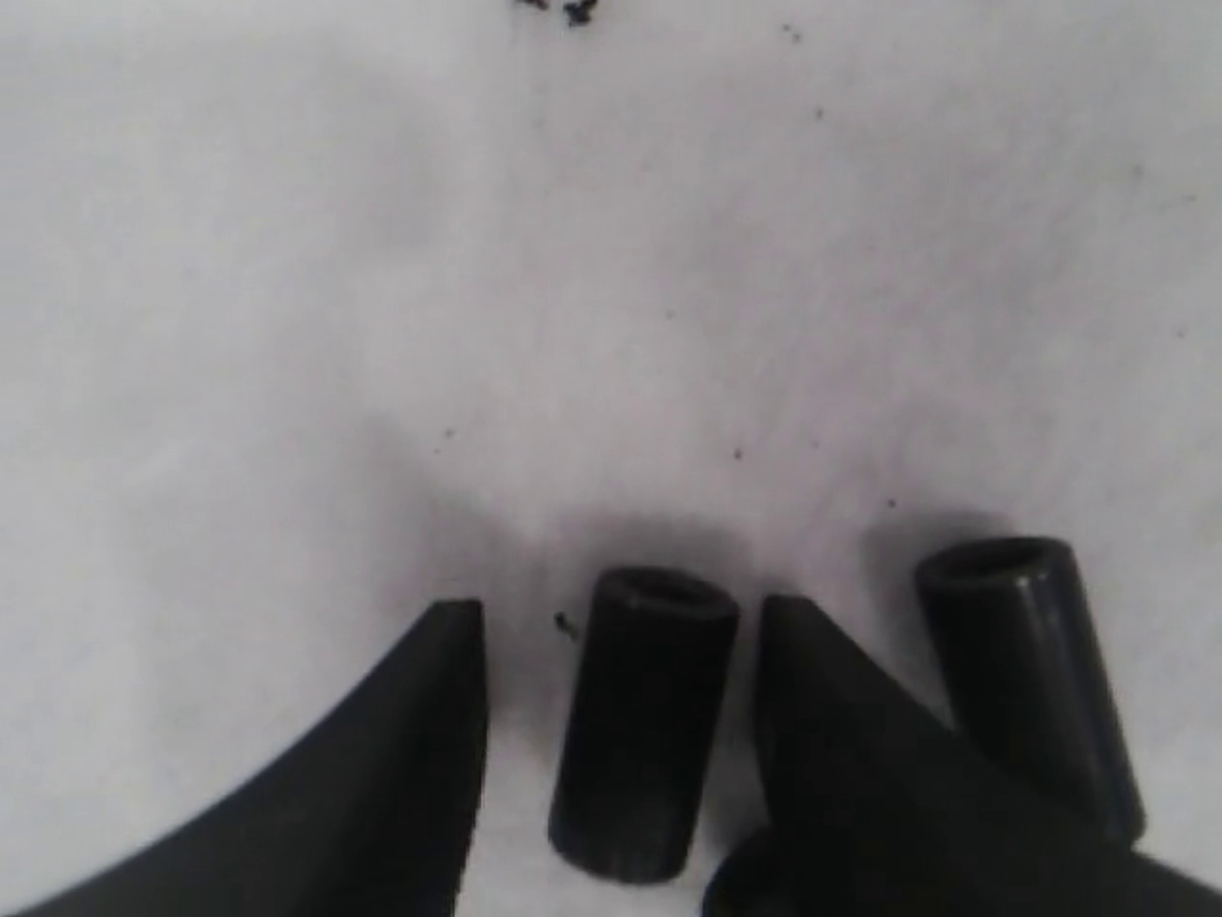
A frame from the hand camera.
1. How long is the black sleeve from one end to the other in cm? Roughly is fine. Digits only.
3
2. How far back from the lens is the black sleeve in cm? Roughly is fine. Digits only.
10
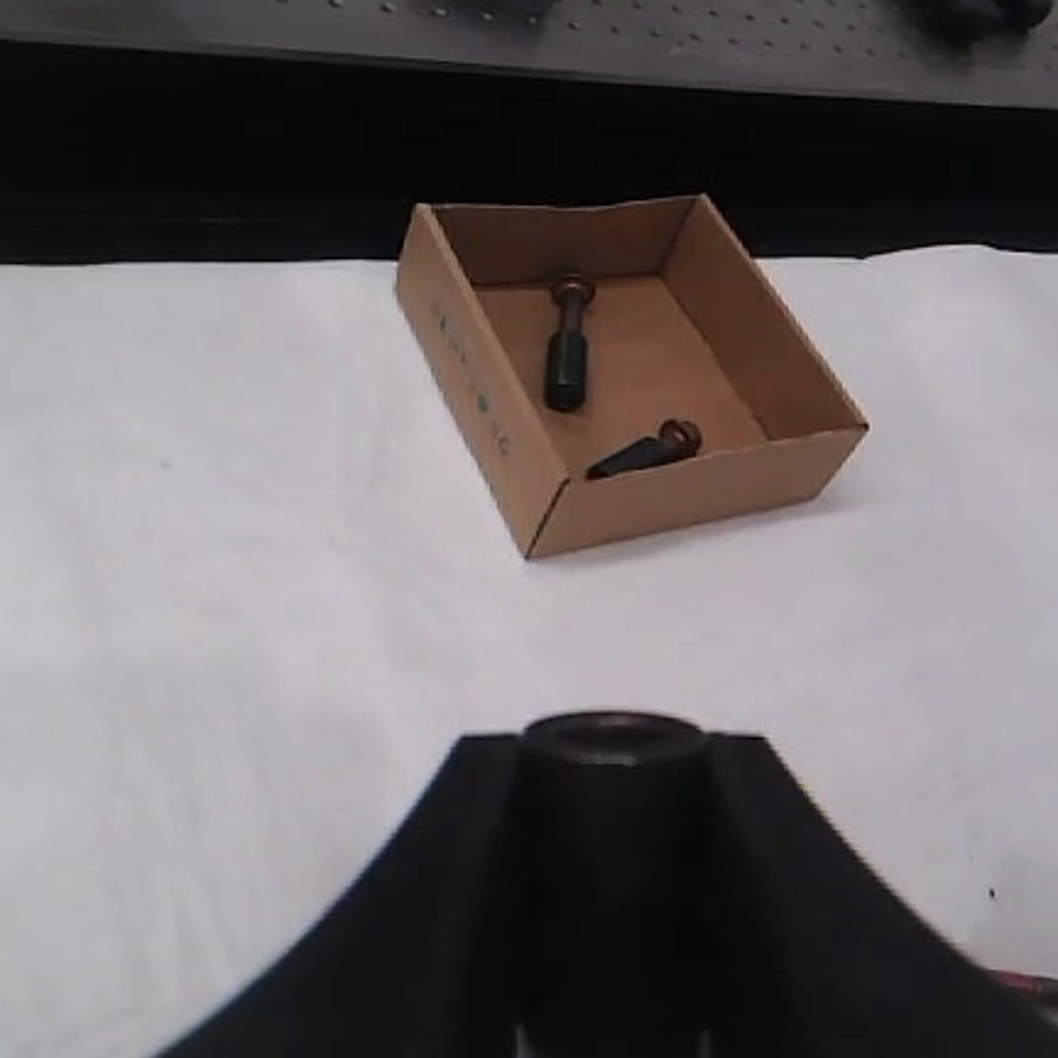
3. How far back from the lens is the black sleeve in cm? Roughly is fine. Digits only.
11
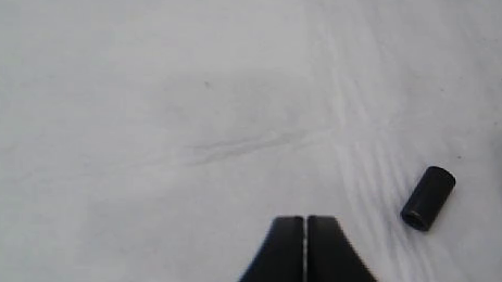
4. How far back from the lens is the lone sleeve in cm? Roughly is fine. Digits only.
29
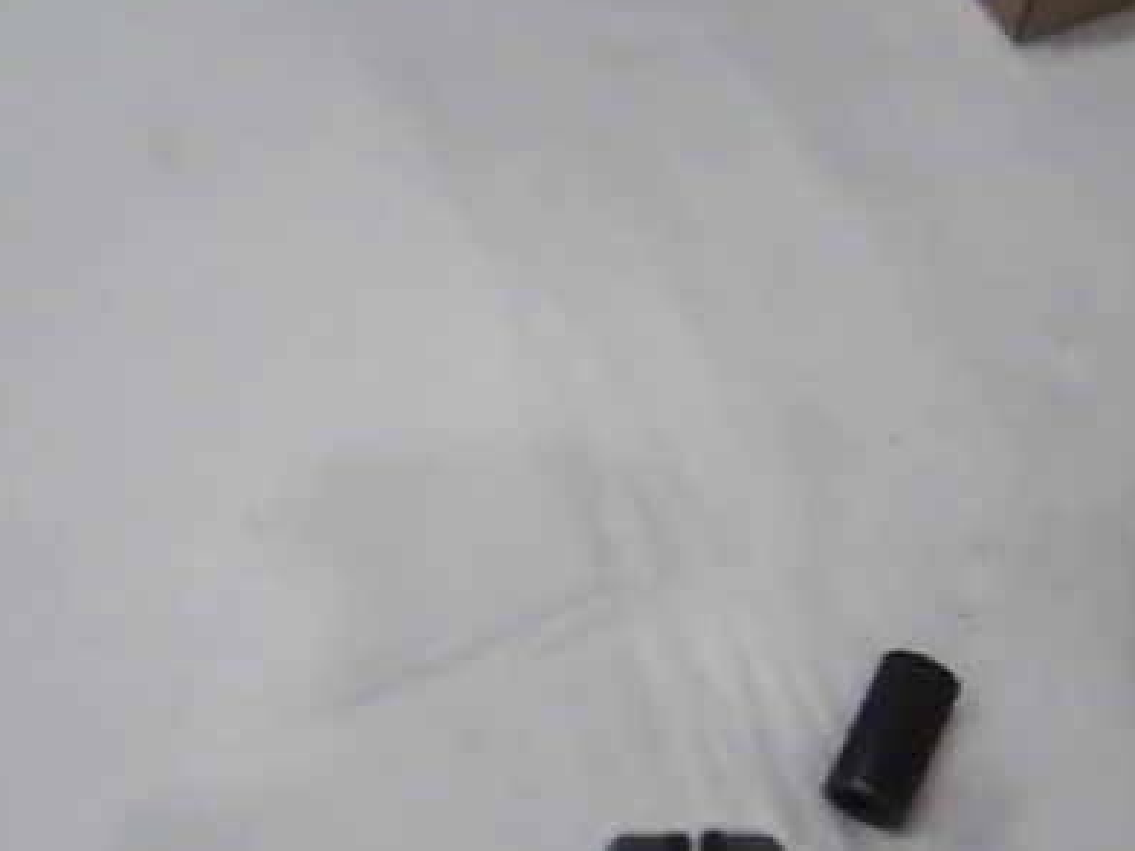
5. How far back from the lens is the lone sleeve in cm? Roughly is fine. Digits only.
28
